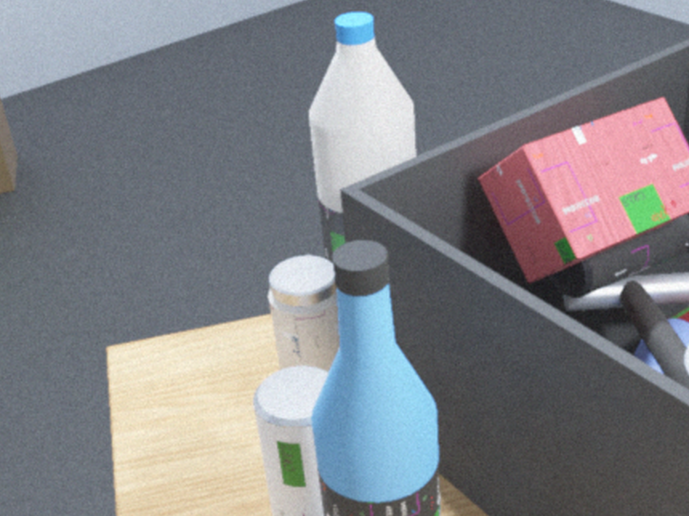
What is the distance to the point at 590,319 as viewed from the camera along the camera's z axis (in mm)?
981

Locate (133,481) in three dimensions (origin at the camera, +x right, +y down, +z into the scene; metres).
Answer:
(-0.176, 0.187, 0.852)

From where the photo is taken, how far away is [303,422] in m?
0.72

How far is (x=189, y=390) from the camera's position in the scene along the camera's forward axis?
94.5 cm

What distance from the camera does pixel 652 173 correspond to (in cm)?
82.8

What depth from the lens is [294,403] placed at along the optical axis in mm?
734

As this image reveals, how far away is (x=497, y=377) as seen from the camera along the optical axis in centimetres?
70.6

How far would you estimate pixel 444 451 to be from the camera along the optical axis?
0.81 metres

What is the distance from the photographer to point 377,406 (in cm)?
58.7

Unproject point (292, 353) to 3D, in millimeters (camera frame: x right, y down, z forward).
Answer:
(-46, 84, 908)

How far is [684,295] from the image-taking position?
2.950 ft
